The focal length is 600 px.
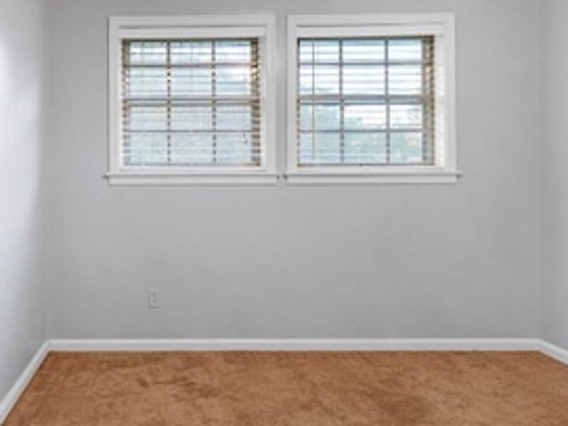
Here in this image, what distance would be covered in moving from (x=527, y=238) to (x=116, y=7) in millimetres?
3201

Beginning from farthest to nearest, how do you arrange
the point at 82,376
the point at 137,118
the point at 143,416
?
1. the point at 137,118
2. the point at 82,376
3. the point at 143,416

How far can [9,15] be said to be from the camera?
2836mm

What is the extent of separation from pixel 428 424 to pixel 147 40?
289cm

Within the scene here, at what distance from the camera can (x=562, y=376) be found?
396 cm

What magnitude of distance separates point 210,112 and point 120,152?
0.69 meters

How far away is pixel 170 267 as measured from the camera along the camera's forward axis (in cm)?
404

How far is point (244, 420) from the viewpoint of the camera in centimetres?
291

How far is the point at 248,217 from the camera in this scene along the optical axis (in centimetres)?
415

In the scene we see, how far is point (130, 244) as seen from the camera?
3.99m

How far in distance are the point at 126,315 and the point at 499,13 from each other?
325cm

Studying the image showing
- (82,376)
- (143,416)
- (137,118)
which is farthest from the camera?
(137,118)

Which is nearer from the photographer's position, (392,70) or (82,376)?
(82,376)

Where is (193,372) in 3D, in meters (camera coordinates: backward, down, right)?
(-3.60, 0.96, -0.56)

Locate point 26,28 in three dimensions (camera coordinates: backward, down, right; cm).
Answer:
(-321, -106, -147)

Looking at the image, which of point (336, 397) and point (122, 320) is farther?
point (122, 320)

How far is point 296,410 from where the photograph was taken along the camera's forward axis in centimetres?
310

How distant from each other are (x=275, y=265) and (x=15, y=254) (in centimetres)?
181

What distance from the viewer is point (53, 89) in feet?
12.6

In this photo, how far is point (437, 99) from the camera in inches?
175

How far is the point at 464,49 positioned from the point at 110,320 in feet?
9.91

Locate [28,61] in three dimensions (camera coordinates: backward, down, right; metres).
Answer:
(-3.27, -0.88, -1.48)

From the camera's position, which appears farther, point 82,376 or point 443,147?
point 443,147
